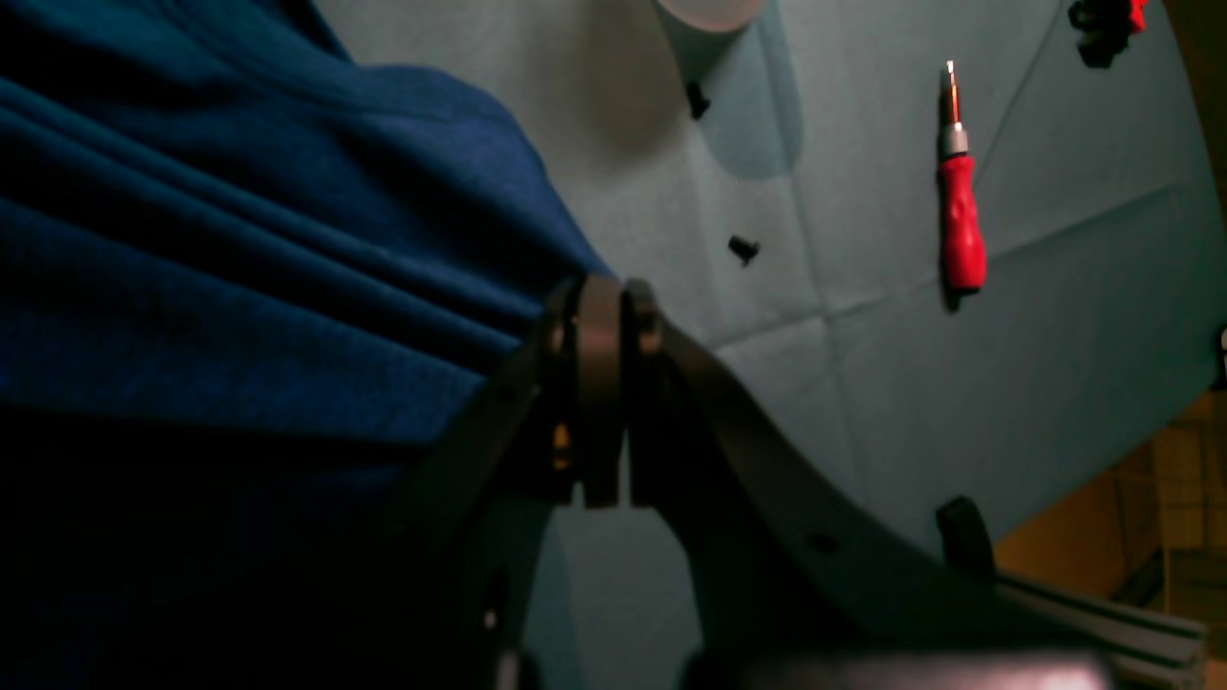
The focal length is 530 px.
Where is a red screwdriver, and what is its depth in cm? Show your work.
Position in the image: (964, 260)
Opposite edges: (942, 81), (968, 290)
Apparent span = √((968 − 942)² + (290 − 81)²) = 211 px
Physical span ≈ 13.6 cm
Depth = focal length × physical span ÷ apparent span = 530 × 13.6 ÷ 211 = 34.2 cm
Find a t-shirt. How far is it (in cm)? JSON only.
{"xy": [291, 241], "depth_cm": 16.8}
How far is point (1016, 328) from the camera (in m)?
0.354
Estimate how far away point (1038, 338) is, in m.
0.363
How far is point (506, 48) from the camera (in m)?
0.221
